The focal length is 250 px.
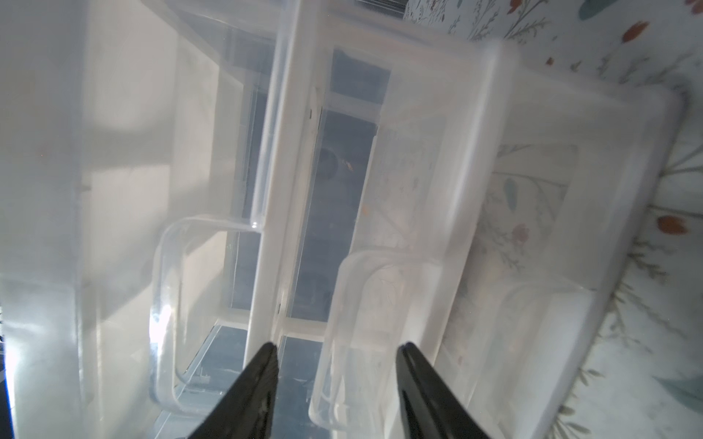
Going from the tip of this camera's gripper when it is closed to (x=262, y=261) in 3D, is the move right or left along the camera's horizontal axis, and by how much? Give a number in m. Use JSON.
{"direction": "left", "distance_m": 0.027}

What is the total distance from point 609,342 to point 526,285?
0.040m

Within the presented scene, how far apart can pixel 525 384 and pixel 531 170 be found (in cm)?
10.9

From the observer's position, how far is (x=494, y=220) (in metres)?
0.166

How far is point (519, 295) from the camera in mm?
138

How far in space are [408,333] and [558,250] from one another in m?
0.085

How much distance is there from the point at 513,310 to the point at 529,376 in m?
0.030

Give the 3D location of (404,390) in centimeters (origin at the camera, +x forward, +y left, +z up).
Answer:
(8.8, -2.3, -5.8)

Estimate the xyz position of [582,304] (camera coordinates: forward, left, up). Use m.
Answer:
(0.107, -0.106, -0.036)

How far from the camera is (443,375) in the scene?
190mm

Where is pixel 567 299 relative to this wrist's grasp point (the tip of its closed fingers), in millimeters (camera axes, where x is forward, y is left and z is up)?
(18, -104, 14)

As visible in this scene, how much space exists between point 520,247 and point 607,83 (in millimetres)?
81

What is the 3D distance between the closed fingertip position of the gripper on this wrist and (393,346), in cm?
3.3

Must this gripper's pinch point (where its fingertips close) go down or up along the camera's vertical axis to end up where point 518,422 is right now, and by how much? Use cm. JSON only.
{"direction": "down", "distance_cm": 4.8}

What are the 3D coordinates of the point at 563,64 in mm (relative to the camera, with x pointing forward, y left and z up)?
(136, -124, 78)

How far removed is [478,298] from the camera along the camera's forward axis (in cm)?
16.8

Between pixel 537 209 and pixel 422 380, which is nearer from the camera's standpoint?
pixel 422 380

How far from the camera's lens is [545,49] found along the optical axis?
0.149 metres

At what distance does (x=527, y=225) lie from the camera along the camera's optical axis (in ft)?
0.460

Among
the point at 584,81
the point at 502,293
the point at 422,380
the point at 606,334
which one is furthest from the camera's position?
the point at 502,293

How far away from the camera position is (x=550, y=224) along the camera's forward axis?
128 mm

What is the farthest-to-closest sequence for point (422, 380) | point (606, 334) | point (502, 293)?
1. point (502, 293)
2. point (606, 334)
3. point (422, 380)

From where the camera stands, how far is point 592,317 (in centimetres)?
10.3

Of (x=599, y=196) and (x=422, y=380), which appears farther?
(x=599, y=196)

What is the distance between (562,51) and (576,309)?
0.425 ft

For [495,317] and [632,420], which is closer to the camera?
[632,420]

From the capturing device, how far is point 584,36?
12.6cm
